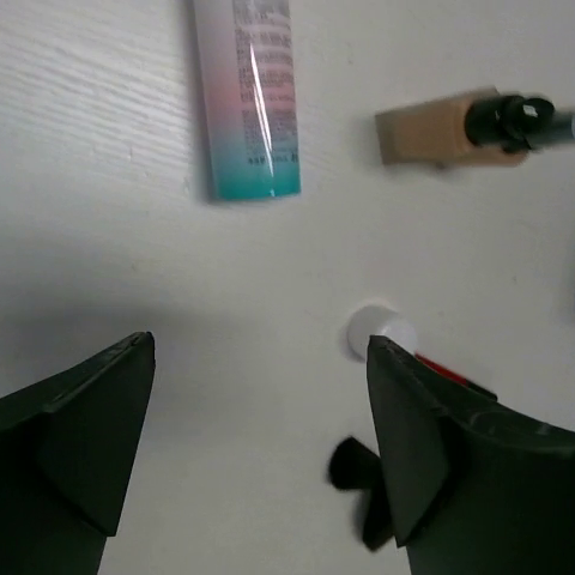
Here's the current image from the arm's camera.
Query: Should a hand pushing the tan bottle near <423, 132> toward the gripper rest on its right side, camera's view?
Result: Yes.
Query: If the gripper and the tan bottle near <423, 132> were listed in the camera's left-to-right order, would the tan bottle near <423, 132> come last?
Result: Yes.
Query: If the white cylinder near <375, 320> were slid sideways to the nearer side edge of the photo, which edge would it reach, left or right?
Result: Right.
